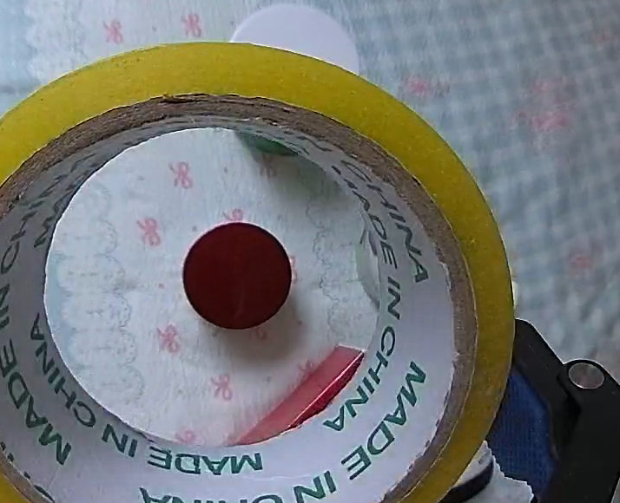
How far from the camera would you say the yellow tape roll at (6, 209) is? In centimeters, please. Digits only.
7.0

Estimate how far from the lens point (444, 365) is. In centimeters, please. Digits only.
9.1

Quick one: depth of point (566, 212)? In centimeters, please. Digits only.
32.9

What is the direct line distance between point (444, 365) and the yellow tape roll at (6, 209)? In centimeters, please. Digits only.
7.6

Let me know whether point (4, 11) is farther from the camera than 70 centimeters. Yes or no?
no

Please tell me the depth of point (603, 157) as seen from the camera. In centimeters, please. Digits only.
33.8

